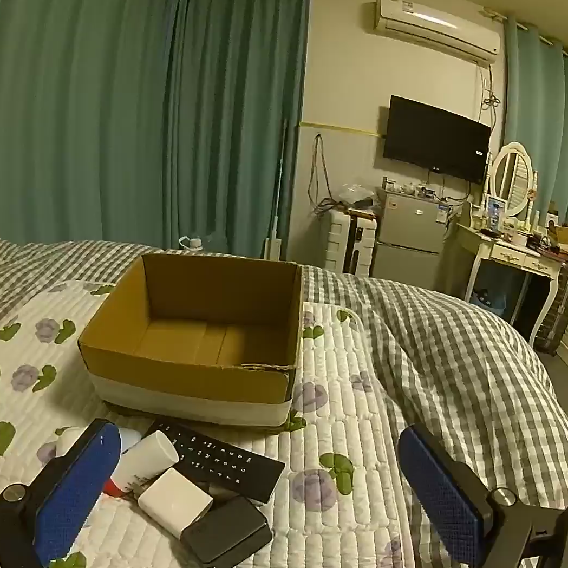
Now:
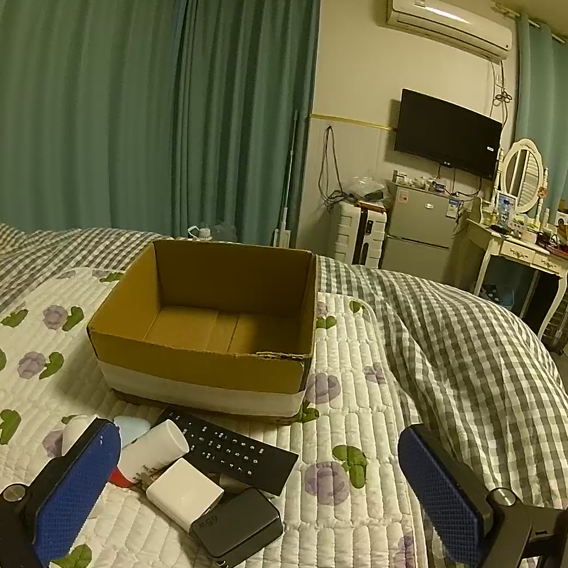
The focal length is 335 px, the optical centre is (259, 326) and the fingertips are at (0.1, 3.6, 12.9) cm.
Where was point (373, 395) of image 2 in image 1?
[360, 403]
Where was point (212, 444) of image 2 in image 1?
[201, 454]
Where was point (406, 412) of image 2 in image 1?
[393, 419]
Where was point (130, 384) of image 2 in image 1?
[120, 395]
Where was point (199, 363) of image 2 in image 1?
[187, 375]
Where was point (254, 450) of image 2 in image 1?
[241, 459]
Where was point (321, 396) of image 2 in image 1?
[308, 405]
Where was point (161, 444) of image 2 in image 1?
[152, 455]
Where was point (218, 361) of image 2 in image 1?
[205, 373]
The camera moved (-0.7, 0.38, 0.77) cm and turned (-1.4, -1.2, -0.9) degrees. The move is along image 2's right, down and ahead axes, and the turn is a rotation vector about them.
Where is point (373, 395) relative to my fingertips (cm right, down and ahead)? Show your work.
Same point in image 1: (360, 403)
Lens distortion: small
With the camera's turn undone = (360, 403) rotated by (1.4, 1.2, 0.9) degrees = (366, 397)
Shift in x = 366 - 373 = -7 px, too small to triangulate
Estimated depth ≈ 35.8 cm
Right of the camera ≈ 12.9 cm
Down from the camera ≈ 7.8 cm
From the fingertips = (right, down, depth) - fingertips = (12.9, 7.8, 35.8) - (0.1, 3.6, 12.9) = (12.8, 4.2, 22.9) cm
Between the fingers? no
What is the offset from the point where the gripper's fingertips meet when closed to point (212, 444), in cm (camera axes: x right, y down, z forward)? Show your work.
Same point in image 1: (201, 454)
Lens distortion: small
With the camera's turn undone = (201, 454) rotated by (1.4, 1.2, 0.9) degrees = (207, 443)
Shift in x = 207 - 212 = -5 px, too small to triangulate
Estimated depth ≈ 29.2 cm
Right of the camera ≈ -4.3 cm
Down from the camera ≈ 10.8 cm
From the fingertips = (right, down, depth) - fingertips = (-4.3, 10.8, 29.2) - (0.1, 3.6, 12.9) = (-4.4, 7.2, 16.3) cm
Between the fingers? no
